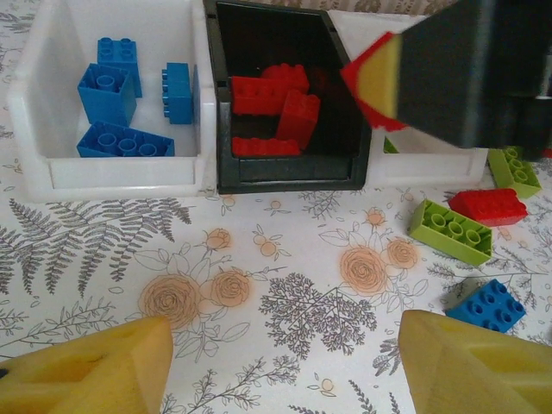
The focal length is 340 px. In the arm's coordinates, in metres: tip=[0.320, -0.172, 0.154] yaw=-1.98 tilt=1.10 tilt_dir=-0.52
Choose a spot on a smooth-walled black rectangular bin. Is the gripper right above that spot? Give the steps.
Smooth-walled black rectangular bin: pixel (289, 183)
Going straight down, the gripper lands at: (236, 397)
Gap right in the image ≈ 0.027 m
Gap up in the image ≈ 0.143 m
Image right, in the arm's axes = (cos(yaw), sin(yaw)) = (cos(-1.98), sin(-1.98)) = (-0.398, -0.917)
Image up, in the arm's axes = (-sin(yaw), cos(yaw)) = (0.917, -0.398)
Move = gap right * image right + gap up * image up = 0.027 * (-0.398, -0.917) + 0.143 * (0.917, -0.398) = (0.120, -0.082) m
Goal = tip + move = (0.320, -0.172) + (0.120, -0.082) = (0.440, -0.254) m
Distance to move = sqrt(0.120^2 + (-0.082)^2) = 0.145 m
Lined up (within 0.02 m)? 0.145 >= 0.02, so no
